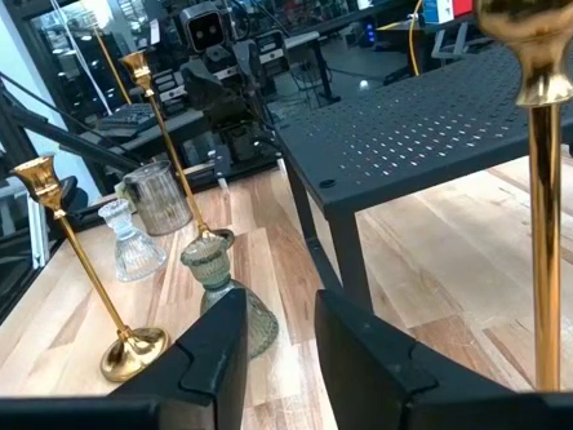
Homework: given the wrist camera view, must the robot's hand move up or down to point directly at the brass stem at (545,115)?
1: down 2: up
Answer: 2
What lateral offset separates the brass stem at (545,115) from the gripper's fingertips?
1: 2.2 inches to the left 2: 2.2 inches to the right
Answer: 2
